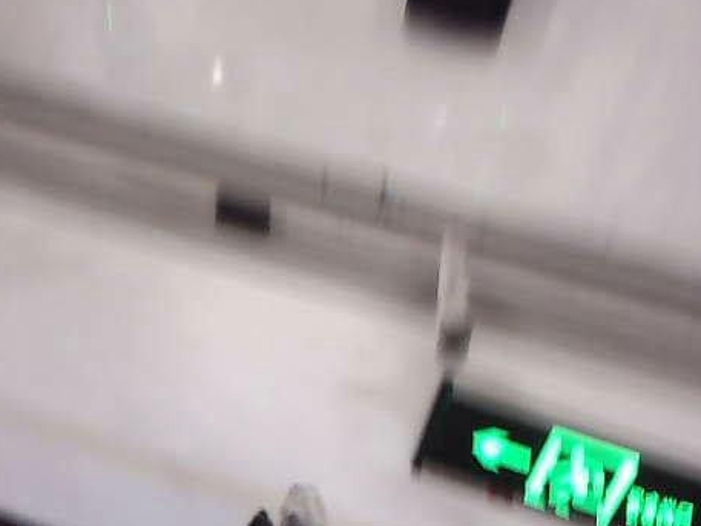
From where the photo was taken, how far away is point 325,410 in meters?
0.89

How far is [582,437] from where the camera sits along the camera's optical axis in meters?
0.84

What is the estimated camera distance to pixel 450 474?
0.92 metres

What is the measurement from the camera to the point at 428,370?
2.737ft

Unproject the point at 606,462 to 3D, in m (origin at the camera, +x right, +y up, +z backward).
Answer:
(0.307, -0.240, -0.850)

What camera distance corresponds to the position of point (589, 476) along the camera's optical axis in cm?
86.5

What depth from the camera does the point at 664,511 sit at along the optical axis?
86.1cm

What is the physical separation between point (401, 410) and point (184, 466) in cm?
34.5

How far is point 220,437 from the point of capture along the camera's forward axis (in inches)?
37.72

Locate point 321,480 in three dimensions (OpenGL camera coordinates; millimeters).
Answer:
(-40, -298, -954)

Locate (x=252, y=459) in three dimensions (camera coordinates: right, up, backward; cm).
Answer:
(-13.6, -27.1, -96.3)

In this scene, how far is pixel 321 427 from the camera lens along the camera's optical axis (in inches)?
35.80

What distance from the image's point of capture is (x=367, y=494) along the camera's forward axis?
37.21 inches
